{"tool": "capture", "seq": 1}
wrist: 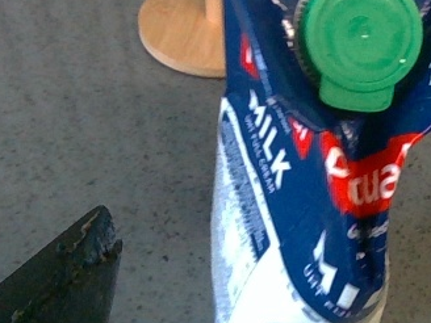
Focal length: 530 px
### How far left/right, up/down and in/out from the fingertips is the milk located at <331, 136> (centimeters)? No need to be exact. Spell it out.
zero centimetres right; zero centimetres up; two centimetres forward

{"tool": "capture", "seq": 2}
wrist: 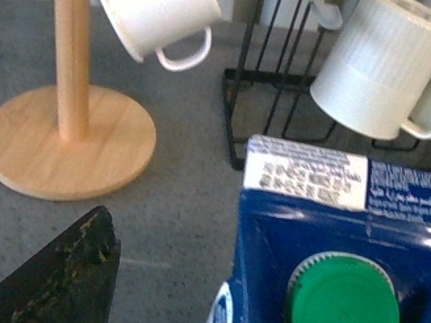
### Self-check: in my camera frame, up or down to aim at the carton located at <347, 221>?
down

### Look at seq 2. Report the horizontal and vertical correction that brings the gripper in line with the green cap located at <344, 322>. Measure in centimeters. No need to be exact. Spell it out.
one centimetre right; five centimetres down

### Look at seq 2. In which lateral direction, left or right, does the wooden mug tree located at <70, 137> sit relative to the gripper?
left

